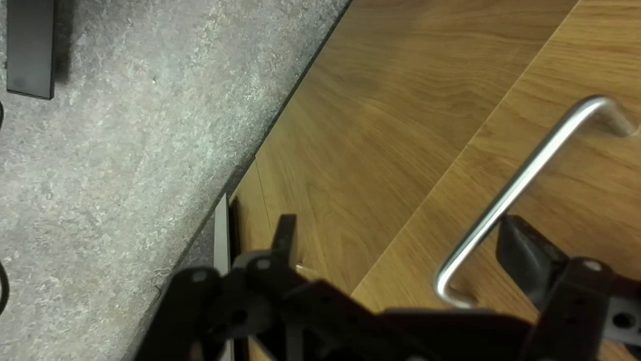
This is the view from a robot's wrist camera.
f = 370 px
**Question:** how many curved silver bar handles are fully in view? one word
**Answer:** One

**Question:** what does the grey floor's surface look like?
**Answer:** Mottled, speckled grey

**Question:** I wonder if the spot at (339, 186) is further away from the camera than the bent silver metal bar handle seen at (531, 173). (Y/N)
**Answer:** Y

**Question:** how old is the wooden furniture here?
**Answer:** Can't tell its age from a photo.

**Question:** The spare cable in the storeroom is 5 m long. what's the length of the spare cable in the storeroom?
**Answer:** The spare cable is 5 m long.

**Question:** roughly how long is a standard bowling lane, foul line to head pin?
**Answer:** About 18 m (60 ft)

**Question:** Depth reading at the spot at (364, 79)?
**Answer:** 20.2 in

